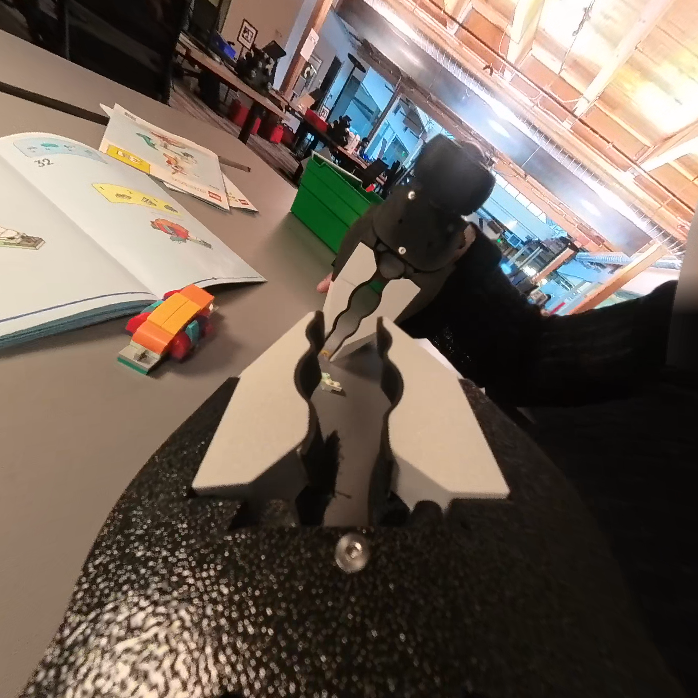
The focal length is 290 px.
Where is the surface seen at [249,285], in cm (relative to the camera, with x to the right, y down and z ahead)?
(-9.6, -6.1, 28.3)

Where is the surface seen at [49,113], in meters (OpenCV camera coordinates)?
(-0.289, -0.228, 0.283)

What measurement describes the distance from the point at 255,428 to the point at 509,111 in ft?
21.255

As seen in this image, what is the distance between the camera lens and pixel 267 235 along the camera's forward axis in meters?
0.396

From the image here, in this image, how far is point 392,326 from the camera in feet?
0.404

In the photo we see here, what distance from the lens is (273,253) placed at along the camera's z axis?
0.367 m

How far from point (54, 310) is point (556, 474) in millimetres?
211

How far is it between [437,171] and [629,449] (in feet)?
0.778

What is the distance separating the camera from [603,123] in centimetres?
428.6

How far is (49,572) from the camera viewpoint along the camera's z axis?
0.095 m

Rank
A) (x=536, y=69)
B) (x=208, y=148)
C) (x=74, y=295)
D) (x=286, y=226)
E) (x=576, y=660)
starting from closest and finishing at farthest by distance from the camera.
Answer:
(x=576, y=660)
(x=74, y=295)
(x=286, y=226)
(x=208, y=148)
(x=536, y=69)

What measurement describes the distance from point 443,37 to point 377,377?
6.653m

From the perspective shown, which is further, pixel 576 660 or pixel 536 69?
pixel 536 69

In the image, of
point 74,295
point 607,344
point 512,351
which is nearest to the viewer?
point 74,295

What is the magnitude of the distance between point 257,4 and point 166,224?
7.102 meters

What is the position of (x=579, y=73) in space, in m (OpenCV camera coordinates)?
(3.242, -3.876, 4.116)

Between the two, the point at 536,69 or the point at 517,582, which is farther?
the point at 536,69

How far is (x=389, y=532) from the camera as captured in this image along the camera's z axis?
53 mm

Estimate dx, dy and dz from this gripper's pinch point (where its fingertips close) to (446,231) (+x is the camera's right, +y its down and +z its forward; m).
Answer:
(0.079, -0.079, 0.083)

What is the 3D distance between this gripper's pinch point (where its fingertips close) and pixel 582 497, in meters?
0.209

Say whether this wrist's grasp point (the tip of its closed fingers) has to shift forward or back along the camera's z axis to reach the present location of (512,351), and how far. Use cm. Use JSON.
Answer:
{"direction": "forward", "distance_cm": 21.1}

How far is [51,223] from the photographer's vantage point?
17.6 cm

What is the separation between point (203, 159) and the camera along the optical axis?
16.62 inches

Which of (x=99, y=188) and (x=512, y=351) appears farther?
(x=512, y=351)

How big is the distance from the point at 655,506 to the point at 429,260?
8.44 inches

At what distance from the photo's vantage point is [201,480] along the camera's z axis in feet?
0.211

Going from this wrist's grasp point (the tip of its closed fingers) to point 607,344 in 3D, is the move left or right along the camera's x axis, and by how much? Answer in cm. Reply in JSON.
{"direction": "right", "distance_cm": 27.0}
